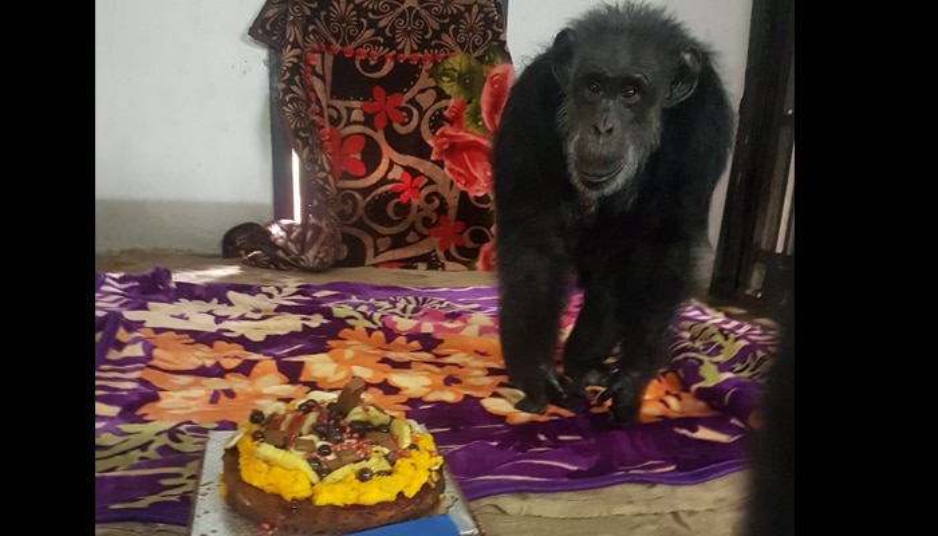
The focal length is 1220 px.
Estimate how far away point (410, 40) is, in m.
1.602
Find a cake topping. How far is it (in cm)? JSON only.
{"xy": [334, 449], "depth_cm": 154.7}
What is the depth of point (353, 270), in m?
1.642
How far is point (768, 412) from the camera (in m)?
1.703
